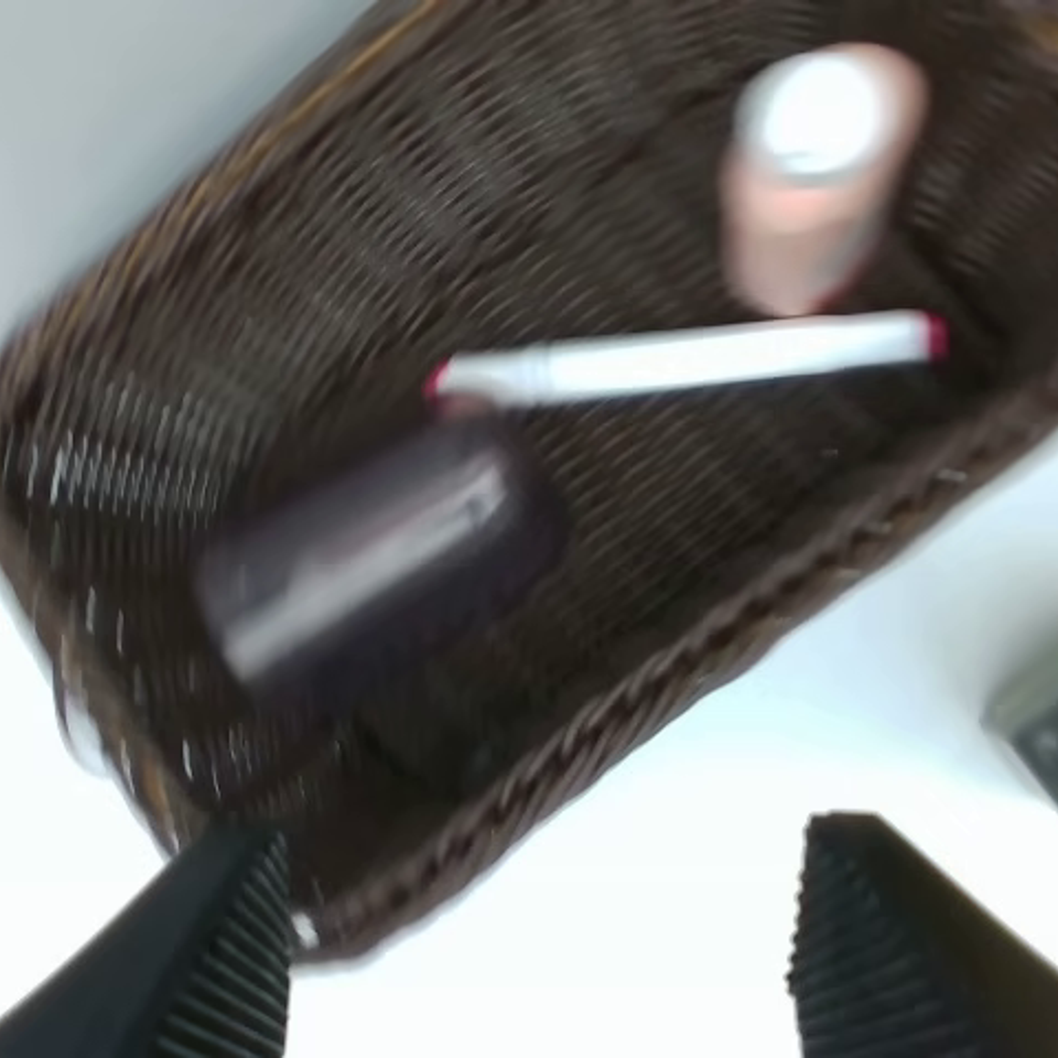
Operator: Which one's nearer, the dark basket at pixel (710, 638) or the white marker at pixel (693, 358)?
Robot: The dark basket
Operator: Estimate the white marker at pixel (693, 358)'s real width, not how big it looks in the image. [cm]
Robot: Approx. 1.7 centimeters
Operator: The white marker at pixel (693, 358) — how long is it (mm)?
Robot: Approx. 155 millimeters
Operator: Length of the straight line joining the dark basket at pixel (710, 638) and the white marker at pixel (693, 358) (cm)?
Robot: Approx. 10.7 centimeters
